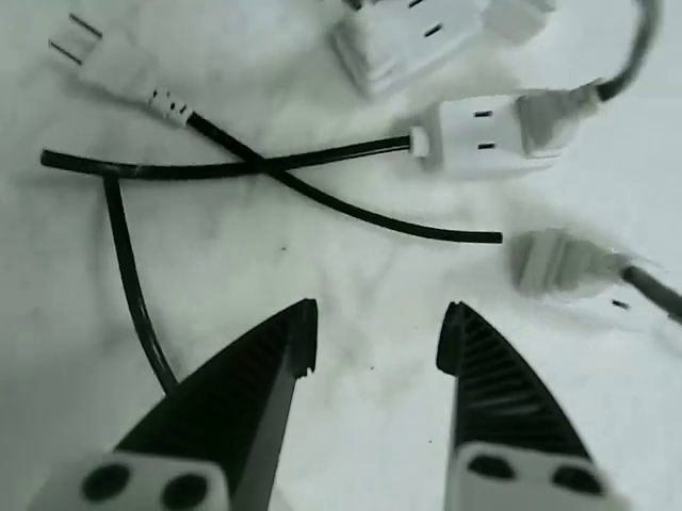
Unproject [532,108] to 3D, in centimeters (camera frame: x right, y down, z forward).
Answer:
(6.3, -5.2, 16.8)

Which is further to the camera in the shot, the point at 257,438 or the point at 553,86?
the point at 553,86

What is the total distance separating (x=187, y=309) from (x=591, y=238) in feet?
0.549

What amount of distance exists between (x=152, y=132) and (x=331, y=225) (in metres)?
0.077

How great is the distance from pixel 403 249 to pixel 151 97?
4.44 inches

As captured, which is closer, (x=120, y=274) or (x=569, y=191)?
(x=120, y=274)

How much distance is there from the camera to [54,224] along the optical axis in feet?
0.587

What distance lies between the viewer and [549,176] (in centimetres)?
20.3

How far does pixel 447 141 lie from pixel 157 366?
0.434 ft

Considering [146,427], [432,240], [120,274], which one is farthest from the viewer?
[432,240]

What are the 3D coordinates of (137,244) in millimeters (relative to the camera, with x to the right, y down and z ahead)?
(-80, -4, 182)

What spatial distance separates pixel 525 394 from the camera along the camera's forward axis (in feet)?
0.316

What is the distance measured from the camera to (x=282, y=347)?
11.5 centimetres

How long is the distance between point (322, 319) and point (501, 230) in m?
0.082

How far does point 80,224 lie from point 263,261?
0.069 meters

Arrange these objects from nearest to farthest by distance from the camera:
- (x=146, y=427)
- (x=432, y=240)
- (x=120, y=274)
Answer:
(x=146, y=427) → (x=120, y=274) → (x=432, y=240)

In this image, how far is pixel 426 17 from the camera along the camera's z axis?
0.170m

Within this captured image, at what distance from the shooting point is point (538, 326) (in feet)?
0.652

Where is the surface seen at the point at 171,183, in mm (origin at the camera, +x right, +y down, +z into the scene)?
(-69, -28, 184)

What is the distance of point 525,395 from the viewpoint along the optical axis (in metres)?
0.096

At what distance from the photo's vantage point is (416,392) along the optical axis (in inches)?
7.53

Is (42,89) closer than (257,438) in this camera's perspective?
No

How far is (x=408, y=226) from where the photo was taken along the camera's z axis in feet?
0.624
